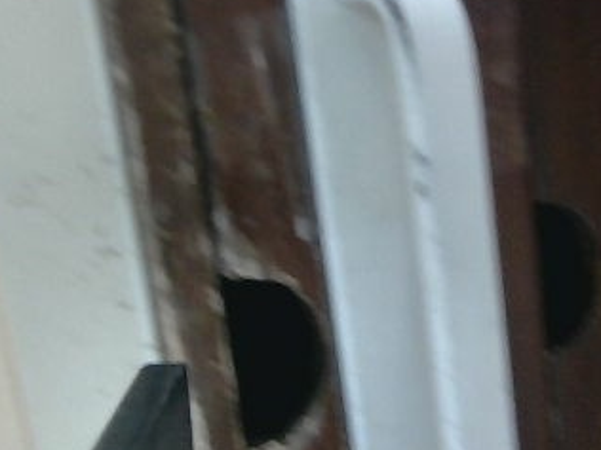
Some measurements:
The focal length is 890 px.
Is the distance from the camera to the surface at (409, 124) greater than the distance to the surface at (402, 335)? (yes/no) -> No
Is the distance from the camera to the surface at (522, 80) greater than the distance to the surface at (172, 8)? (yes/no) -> Yes
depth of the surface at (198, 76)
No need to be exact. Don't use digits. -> One hundred seventy-five millimetres
